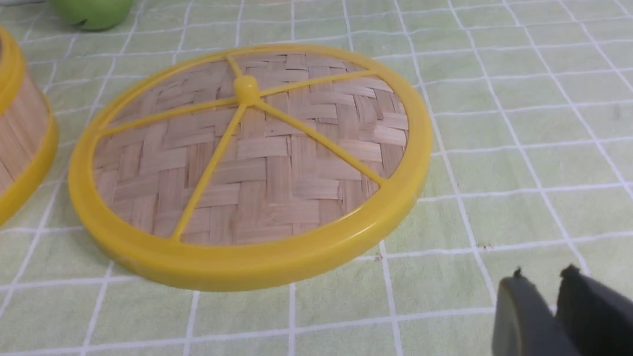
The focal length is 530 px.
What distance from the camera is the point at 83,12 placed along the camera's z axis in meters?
0.477

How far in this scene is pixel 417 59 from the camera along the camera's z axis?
0.426m

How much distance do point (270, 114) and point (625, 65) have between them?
10.68 inches

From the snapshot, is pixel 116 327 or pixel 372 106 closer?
pixel 116 327

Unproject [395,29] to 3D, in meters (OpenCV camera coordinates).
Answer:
(0.069, -0.131, 0.467)

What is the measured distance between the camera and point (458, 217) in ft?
0.985

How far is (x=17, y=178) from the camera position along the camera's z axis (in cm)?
32.6

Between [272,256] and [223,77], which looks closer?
[272,256]

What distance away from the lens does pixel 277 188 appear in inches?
11.35

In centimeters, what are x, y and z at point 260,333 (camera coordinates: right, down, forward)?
(-2.7, 7.5, 25.7)

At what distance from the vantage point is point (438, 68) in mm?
415

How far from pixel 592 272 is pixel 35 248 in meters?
0.303

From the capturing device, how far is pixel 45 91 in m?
0.437

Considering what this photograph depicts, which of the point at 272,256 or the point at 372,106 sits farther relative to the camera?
the point at 372,106

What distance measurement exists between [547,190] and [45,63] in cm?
42.0

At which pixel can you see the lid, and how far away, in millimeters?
(255, 155), 305 millimeters

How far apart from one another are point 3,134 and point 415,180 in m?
0.237

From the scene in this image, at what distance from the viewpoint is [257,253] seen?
0.867 feet
